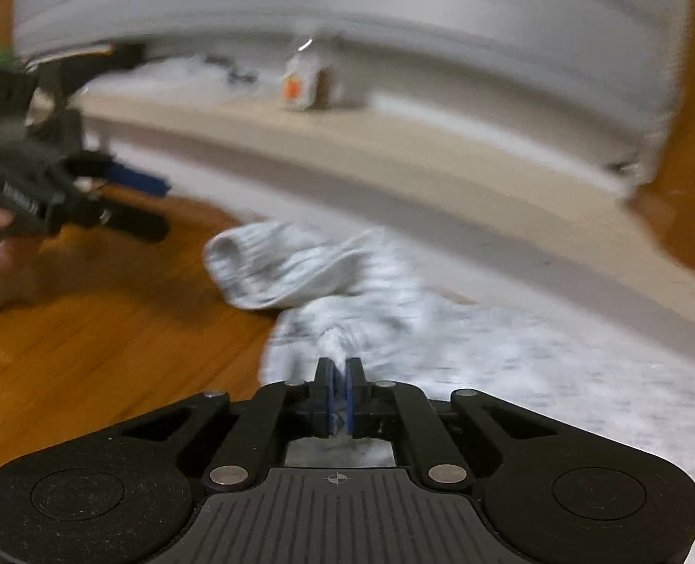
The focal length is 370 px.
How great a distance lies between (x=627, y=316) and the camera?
242 millimetres

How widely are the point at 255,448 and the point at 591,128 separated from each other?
351 millimetres

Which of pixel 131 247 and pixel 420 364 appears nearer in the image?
pixel 420 364

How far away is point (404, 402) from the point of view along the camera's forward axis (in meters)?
0.09

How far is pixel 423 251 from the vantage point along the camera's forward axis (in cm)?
30.5

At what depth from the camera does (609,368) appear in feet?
0.83

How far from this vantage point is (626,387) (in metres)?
0.24

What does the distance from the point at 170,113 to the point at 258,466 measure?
341 millimetres

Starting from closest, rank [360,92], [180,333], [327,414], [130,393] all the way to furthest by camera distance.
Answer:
[327,414]
[130,393]
[180,333]
[360,92]

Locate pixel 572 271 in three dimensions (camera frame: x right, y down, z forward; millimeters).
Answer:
(173, -8, 251)

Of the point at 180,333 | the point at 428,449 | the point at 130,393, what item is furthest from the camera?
the point at 180,333

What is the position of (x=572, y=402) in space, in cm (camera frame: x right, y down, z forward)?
(16.0, 8.6, 22.2)

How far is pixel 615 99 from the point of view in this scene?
0.22 metres

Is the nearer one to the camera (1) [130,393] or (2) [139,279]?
(1) [130,393]

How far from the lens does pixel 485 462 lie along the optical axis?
66mm

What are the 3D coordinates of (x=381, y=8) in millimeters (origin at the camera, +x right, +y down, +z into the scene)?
(31, -243, 267)

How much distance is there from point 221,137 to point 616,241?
12.28 inches

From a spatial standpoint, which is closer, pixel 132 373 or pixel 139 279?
pixel 132 373

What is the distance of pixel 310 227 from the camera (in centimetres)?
34.4

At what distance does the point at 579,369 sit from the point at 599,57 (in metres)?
0.25

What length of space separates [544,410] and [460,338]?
0.08 m

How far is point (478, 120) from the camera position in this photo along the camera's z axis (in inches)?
12.37

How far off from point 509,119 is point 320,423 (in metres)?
0.32
